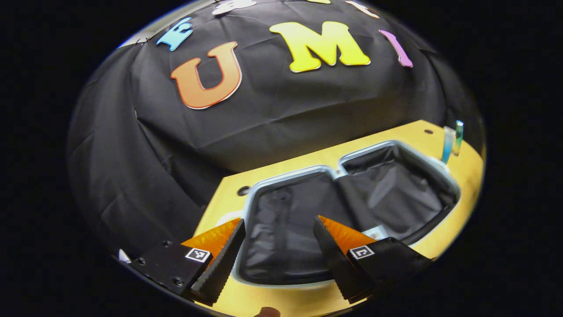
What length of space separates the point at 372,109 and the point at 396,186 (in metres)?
0.36

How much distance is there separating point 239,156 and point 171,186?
0.35 meters

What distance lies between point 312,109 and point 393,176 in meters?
0.35

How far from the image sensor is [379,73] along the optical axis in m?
0.34

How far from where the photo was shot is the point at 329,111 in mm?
440

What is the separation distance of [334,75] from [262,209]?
0.51 metres

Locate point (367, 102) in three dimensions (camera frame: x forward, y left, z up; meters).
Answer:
(0.416, -0.332, 0.249)

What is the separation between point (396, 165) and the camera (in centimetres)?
29.3

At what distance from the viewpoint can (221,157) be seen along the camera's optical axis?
517 mm

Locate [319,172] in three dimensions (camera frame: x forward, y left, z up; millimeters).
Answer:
(319, -90, -33)

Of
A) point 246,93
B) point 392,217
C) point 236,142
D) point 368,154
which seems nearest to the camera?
point 392,217

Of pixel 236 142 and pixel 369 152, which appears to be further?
pixel 236 142

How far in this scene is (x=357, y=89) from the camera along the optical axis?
15.46 inches

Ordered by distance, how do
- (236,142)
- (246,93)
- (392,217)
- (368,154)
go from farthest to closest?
(236,142) → (246,93) → (368,154) → (392,217)

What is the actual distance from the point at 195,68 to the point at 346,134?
2.174 feet

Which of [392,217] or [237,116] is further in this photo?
[237,116]

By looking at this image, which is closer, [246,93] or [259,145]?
[246,93]

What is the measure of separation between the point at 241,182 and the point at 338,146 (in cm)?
39.2

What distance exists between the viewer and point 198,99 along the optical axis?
405 millimetres

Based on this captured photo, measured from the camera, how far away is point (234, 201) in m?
0.38

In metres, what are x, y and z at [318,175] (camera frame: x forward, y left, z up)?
(0.317, -0.089, -0.040)

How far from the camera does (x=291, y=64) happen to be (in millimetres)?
360

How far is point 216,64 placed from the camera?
34.9cm
